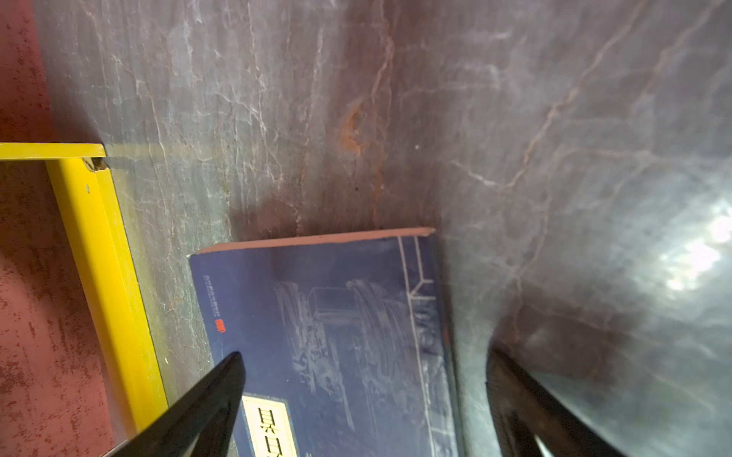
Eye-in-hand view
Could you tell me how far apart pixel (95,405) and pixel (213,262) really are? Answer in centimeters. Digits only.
81.9
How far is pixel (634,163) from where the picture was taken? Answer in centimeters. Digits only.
6.4
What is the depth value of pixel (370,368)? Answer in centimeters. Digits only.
10.3
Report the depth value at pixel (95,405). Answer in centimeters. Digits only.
60.1
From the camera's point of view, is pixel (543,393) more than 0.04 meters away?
yes
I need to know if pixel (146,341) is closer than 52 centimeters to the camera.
yes
